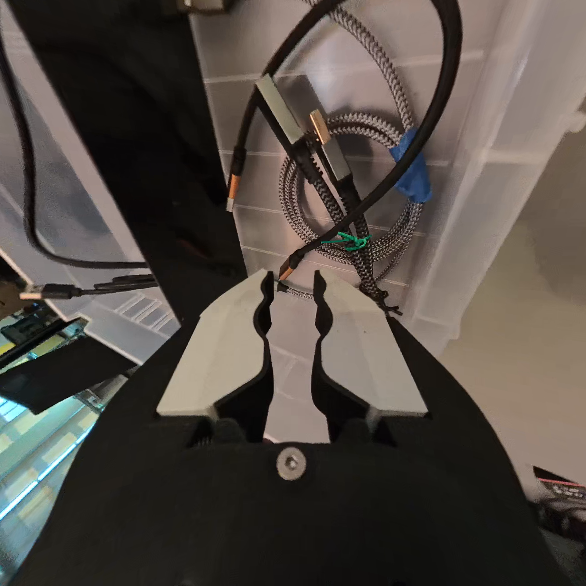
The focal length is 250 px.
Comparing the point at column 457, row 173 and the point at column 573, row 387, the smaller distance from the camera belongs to the point at column 457, row 173.
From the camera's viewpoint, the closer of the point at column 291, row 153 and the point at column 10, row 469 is the point at column 291, row 153.
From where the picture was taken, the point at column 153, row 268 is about 13.6 centimetres away.
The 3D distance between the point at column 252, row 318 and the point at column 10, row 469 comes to 688.9 centimetres.
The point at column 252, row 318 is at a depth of 9.2 centimetres.
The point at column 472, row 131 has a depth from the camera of 9.1 centimetres.
